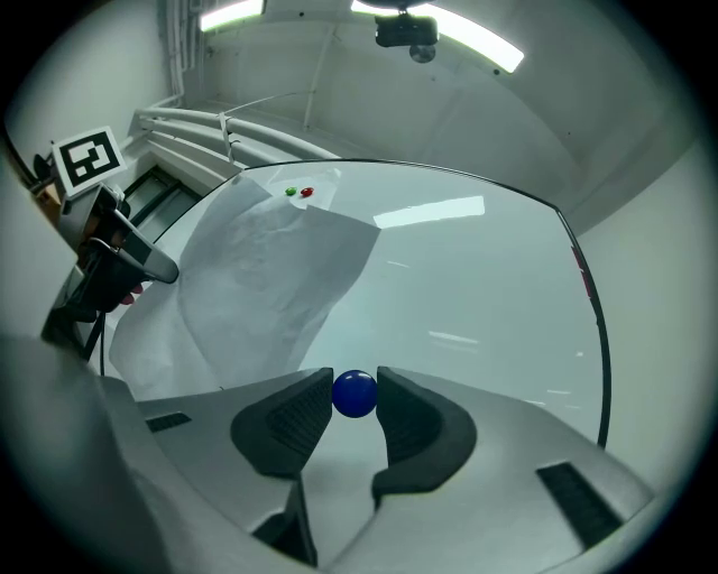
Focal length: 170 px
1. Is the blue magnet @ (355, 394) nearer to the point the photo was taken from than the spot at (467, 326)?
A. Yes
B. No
A.
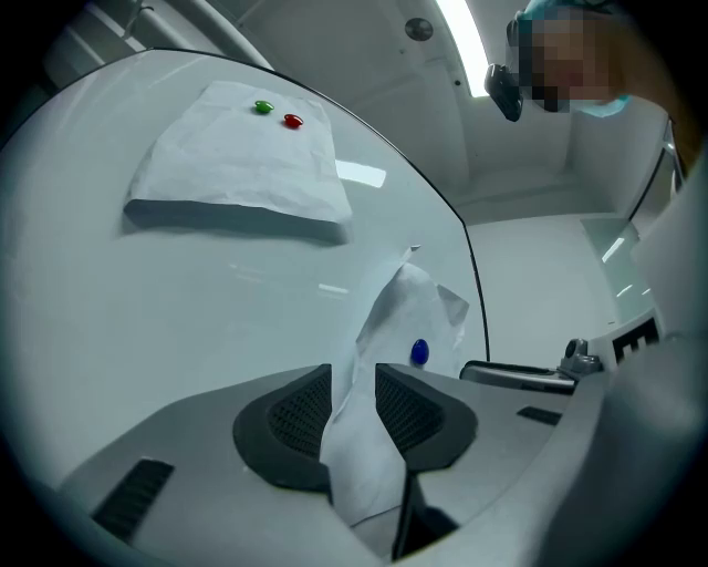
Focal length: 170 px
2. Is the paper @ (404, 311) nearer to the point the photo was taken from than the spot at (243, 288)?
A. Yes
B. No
B.
